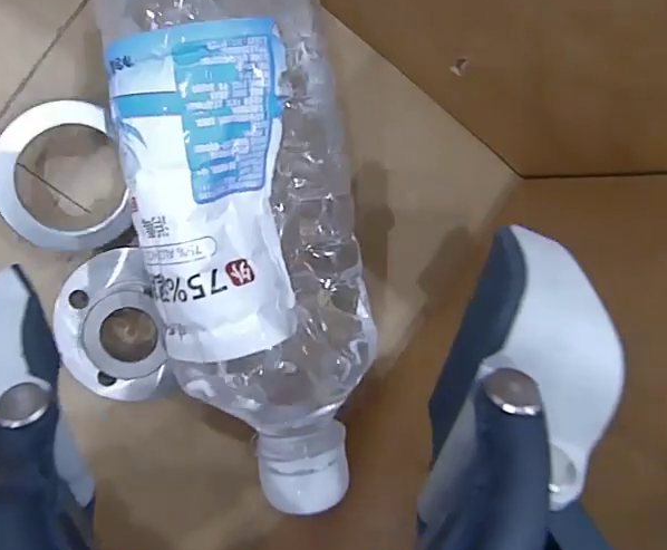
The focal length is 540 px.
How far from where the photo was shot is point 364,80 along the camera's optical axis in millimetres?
201

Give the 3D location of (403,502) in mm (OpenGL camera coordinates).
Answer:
(20, -72, -175)

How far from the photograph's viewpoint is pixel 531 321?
9.0 centimetres

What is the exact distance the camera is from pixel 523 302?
9.1cm

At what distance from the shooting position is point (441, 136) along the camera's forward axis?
0.697 feet

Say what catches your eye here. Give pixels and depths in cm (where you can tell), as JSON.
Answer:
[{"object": "small flange", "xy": [112, 334], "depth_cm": 18.7}, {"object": "metal ring", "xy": [52, 186]}, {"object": "crumpled clear bottle", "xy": [224, 175]}]

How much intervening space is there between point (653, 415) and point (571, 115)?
0.086 metres

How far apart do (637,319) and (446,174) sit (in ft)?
0.299

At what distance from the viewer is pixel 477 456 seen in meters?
0.078

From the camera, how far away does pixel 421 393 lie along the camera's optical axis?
20.1 cm

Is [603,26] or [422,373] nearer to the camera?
[603,26]

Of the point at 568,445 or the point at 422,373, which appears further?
the point at 422,373

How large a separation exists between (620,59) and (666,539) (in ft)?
0.342

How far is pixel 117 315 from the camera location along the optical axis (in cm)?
18.6

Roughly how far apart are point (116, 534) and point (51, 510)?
0.530 ft

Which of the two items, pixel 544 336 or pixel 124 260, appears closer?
pixel 544 336

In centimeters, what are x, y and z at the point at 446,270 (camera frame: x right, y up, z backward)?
(4.3, -0.2, -22.3)

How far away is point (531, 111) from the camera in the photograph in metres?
0.175
